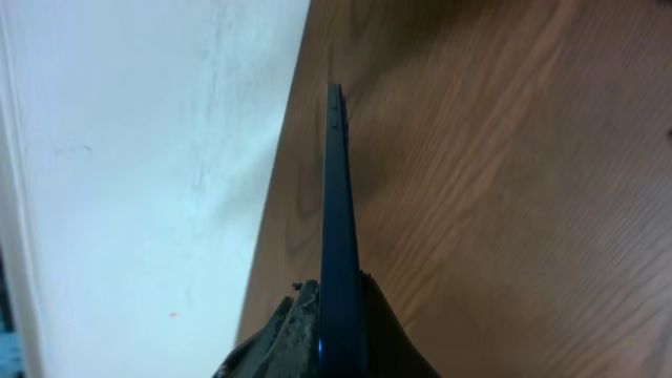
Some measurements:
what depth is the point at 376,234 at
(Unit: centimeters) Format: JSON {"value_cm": 50.3}
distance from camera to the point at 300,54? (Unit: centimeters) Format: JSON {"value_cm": 54.6}
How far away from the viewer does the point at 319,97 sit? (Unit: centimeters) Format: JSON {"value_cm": 53.3}
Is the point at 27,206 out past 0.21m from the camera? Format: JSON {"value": true}
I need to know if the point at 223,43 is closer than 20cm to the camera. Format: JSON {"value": false}
